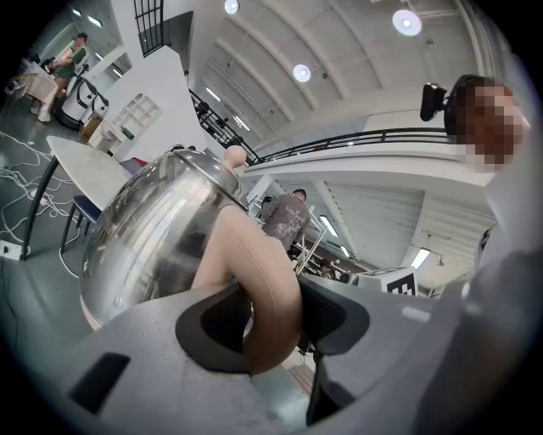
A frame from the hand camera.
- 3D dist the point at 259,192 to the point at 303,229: 8.2 ft
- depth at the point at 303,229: 4.2 ft
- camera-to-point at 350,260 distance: 17.0 ft
